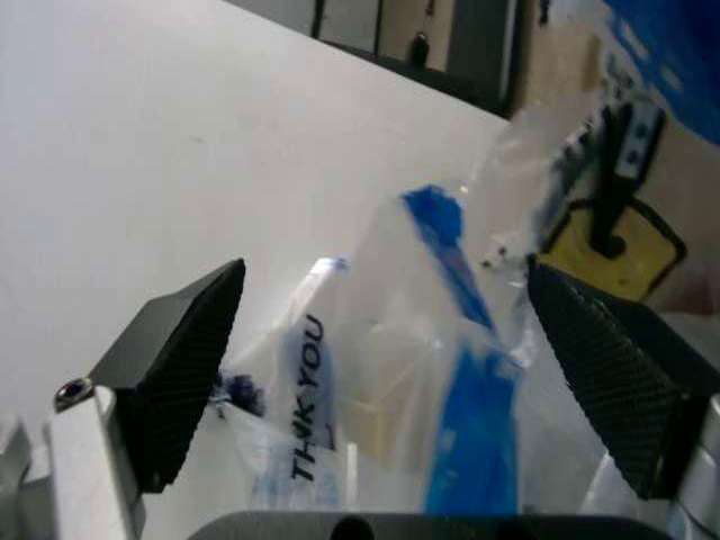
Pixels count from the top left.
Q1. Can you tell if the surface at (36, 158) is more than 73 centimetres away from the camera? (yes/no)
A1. no

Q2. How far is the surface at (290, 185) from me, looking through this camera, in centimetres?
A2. 55.6 centimetres.

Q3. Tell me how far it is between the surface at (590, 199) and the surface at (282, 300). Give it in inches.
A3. Best guess: 14.5 inches.

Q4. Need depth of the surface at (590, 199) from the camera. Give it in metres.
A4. I'd say 0.213 metres.

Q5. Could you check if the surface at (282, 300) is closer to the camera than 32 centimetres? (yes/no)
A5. no

